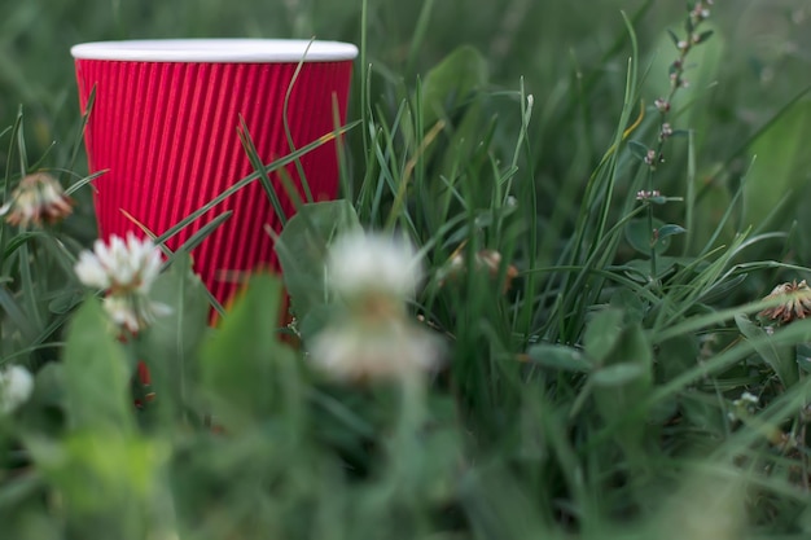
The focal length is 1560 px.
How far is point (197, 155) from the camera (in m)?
0.43
